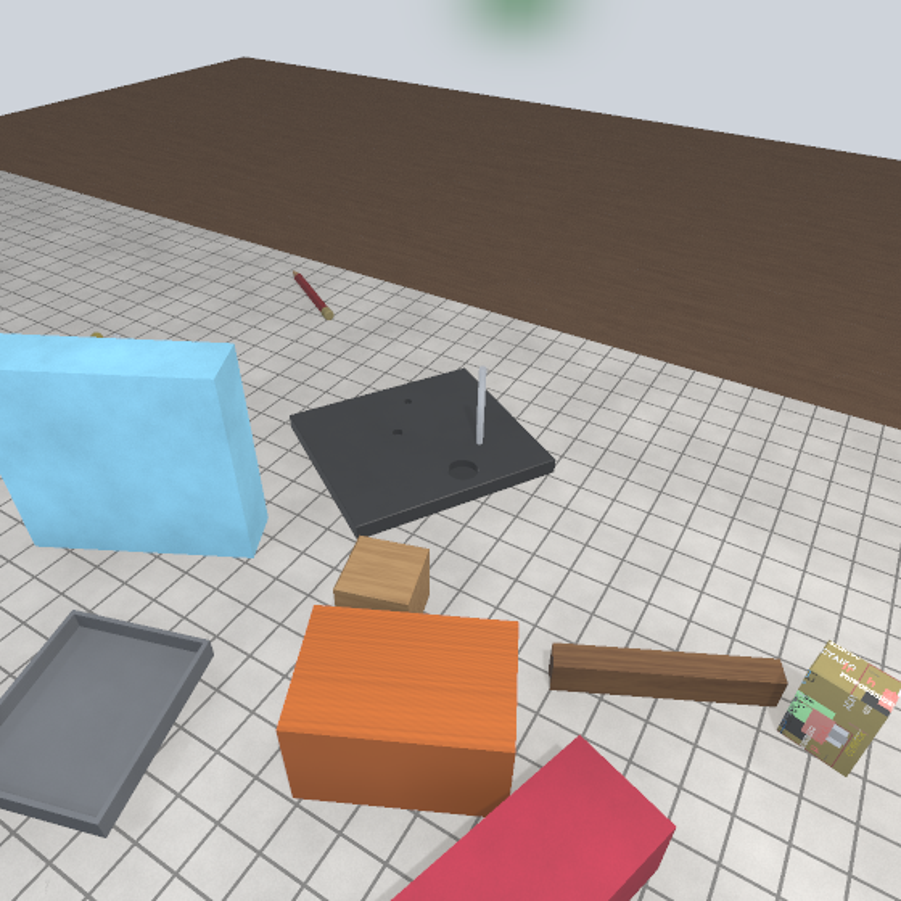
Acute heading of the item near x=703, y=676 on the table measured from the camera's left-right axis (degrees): 4
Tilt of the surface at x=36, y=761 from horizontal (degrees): 0
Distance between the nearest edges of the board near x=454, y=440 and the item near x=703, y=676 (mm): 129
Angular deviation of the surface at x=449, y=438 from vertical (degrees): 90
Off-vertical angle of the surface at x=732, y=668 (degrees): 90
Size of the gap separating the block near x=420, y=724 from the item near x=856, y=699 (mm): 128
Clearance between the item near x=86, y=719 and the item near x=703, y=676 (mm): 174
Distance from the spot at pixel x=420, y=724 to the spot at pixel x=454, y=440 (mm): 246
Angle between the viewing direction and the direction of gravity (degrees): 51
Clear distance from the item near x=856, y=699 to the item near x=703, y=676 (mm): 6
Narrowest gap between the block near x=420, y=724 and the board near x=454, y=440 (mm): 95
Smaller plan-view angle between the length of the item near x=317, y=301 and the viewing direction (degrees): 28
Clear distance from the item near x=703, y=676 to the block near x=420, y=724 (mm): 19
